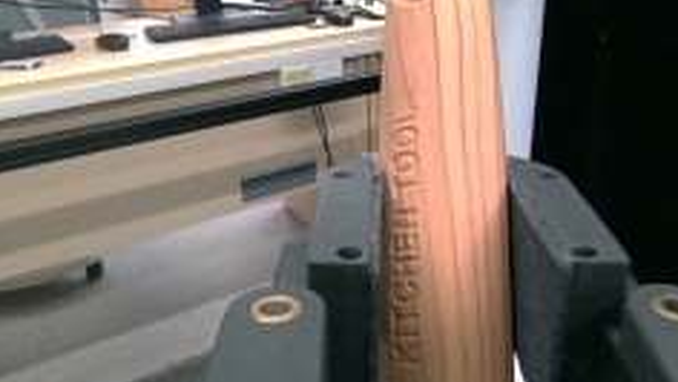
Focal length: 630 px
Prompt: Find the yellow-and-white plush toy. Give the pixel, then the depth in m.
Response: no yellow-and-white plush toy visible

Prompt: Locate the wooden kitchen tool handle and estimate the distance from the camera (m).
Response: (x=440, y=188), 0.1 m

